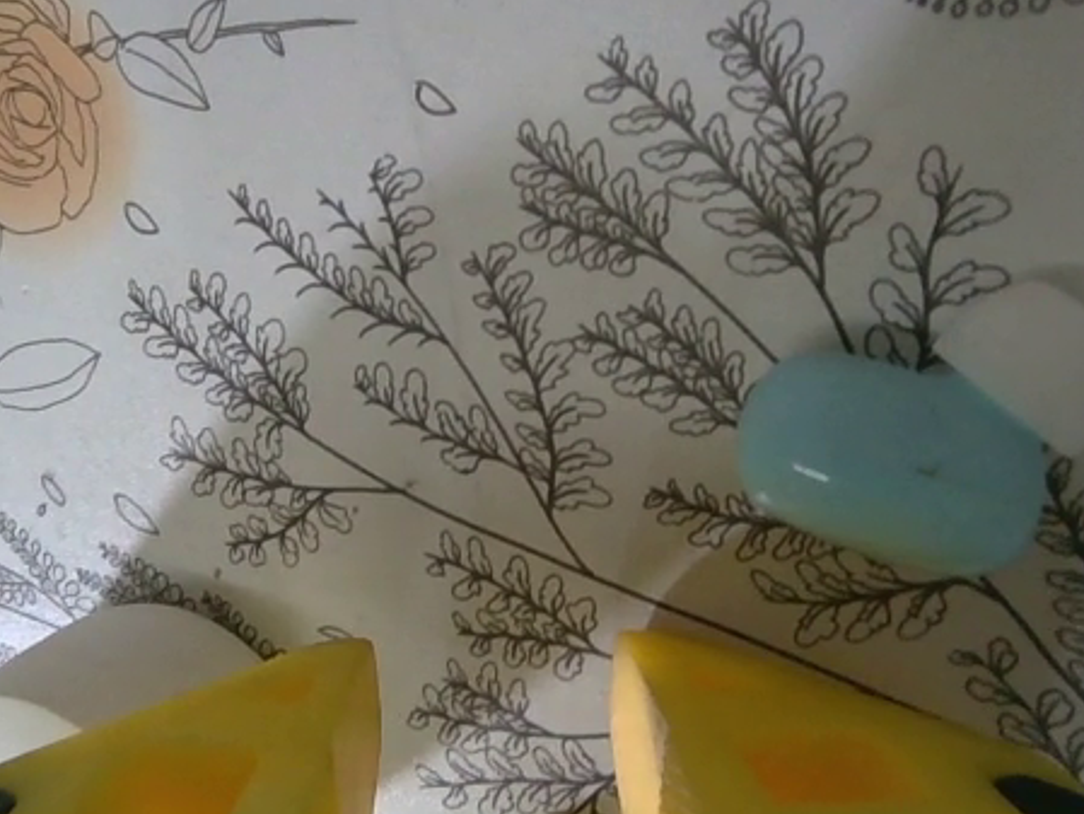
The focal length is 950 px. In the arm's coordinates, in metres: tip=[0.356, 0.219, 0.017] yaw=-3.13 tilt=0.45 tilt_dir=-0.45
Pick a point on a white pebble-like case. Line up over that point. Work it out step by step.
White pebble-like case: pixel (1027, 341)
Spot straight below the gripper: (515, 655)
Error right in the image ≈ 0.042 m
Error up in the image ≈ 0.038 m
Image right, in the arm's axes = (cos(yaw), sin(yaw)) = (cos(-3.13), sin(-3.13)) = (-1.000, -0.012)
Image up, in the arm's axes = (-sin(yaw), cos(yaw)) = (0.012, -1.000)
Move = error right × image right + error up × image up = 0.042 × (-1.000, -0.012) + 0.038 × (0.012, -1.000) = (-0.042, -0.039) m
Target = tip + move = (0.356, 0.219) + (-0.042, -0.039) = (0.314, 0.180) m
Distance to move = √((-0.042)² + (-0.039)²) = 0.057 m
Lined up to begin with (within 0.02 m)? 0.057 ≥ 0.02, so no
